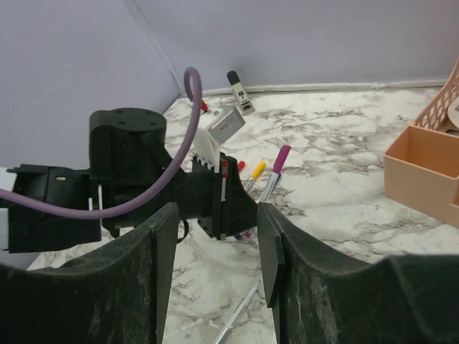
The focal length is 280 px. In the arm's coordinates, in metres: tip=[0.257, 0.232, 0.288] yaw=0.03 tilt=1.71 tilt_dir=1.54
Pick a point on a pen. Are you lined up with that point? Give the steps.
Pen: at (226, 330)
Spot straight below the gripper: below the picture
Gap right in the picture: about -0.107 m
Gap up in the picture: about 0.040 m
Picture right, in the arm's axes = (cos(yaw), sin(yaw)) = (cos(0.03), sin(0.03)) = (1.000, 0.030)
Picture up, in the arm's axes = (-sin(yaw), cos(yaw)) = (-0.030, 1.000)
Move = gap right * picture right + gap up * picture up = -0.107 * (1.000, 0.030) + 0.040 * (-0.030, 1.000) = (-0.108, 0.037) m
New position = tip + move = (0.257, 0.232) + (-0.108, 0.037) = (0.149, 0.269) m
Length of the move = sqrt((-0.108)^2 + 0.037^2) = 0.114 m
Lined up (within 0.02 m)? 0.114 >= 0.02, so no
